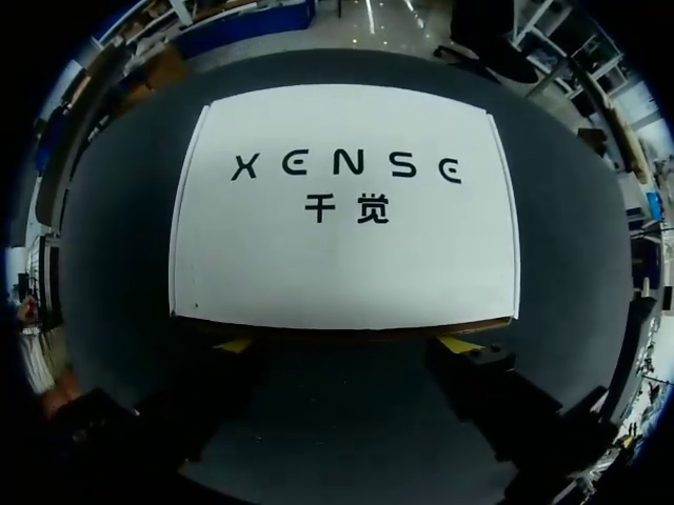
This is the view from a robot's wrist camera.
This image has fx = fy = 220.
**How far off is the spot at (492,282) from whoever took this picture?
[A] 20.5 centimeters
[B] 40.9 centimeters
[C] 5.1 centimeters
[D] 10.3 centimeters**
D

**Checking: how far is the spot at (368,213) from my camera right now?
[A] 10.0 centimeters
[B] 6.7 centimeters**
A

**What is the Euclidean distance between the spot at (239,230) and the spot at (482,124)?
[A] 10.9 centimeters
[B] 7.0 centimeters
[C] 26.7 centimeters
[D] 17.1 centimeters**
D

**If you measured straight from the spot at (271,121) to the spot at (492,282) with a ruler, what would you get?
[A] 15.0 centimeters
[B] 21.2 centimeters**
A

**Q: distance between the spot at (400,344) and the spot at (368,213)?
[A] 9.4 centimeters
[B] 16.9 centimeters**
A

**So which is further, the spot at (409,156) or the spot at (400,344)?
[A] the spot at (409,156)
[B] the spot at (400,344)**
B

